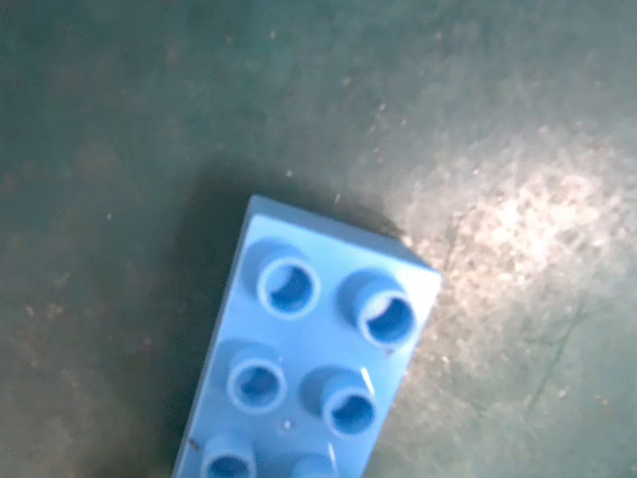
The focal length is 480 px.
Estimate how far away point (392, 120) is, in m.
0.084
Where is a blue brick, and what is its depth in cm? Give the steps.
Location: (330, 298)
Endpoints: (202, 376), (378, 433)
Size in pixels = sqrt((378 - 202)^2 + (433 - 376)^2) = 185 px
True size ≈ 3.0 cm
Distance = focal length * true size / size in pixels = 480 * 3.0 / 185 = 7.8 cm
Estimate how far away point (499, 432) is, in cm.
10.2
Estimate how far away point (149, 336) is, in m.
0.096
